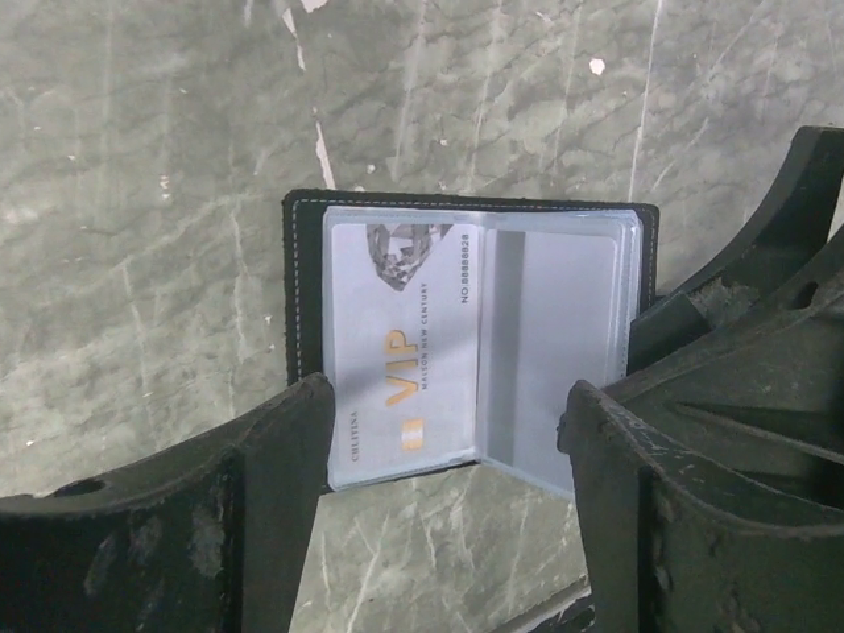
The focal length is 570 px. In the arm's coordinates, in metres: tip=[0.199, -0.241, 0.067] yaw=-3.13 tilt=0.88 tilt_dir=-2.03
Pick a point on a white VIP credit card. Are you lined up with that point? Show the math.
White VIP credit card: at (404, 348)
Where the gripper would land, going straight down: (381, 353)
Offset right in the picture ≈ 0.008 m
Offset up in the picture ≈ 0.001 m
Picture right, in the arm's axes = (cos(yaw), sin(yaw)) = (cos(-3.13), sin(-3.13)) = (-1.000, -0.012)
Picture up, in the arm's axes = (-sin(yaw), cos(yaw)) = (0.012, -1.000)
Move = offset right × picture right + offset up × picture up = 0.008 × (-1.000, -0.012) + 0.001 × (0.012, -1.000) = (-0.008, -0.001) m
Goal = tip + move = (0.199, -0.241) + (-0.008, -0.001) = (0.191, -0.242) m
Distance to move = √((-0.008)² + (-0.001)²) = 0.008 m
Lined up (within 0.02 m)? 0.008 < 0.02, so yes
